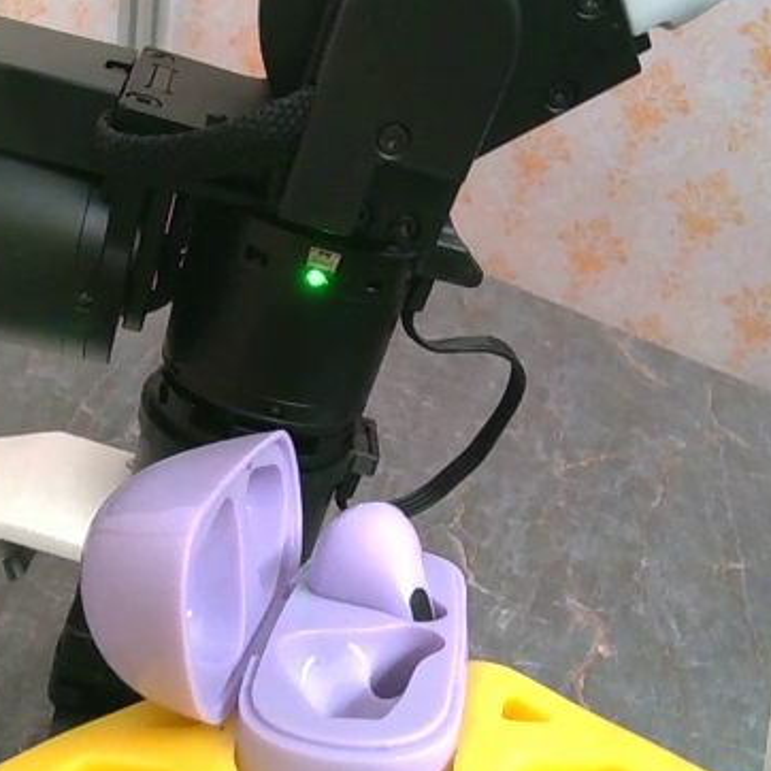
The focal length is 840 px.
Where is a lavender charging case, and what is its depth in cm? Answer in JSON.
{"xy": [341, 689], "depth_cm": 8.0}
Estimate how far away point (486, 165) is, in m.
0.713
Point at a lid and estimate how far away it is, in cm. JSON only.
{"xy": [190, 556], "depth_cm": 7.0}
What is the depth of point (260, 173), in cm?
17.4
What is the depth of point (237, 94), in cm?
19.2
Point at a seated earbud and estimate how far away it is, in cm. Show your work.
Pixel: (367, 561)
Edge pixels: (320, 541), (423, 569)
Apparent size = sqrt((423 - 320)^2 + (569 - 541)^2) = 107 px
Real size ≈ 1.2 cm
Depth = focal length * real size / apparent size = 840 * 1.2 / 107 = 9.4 cm
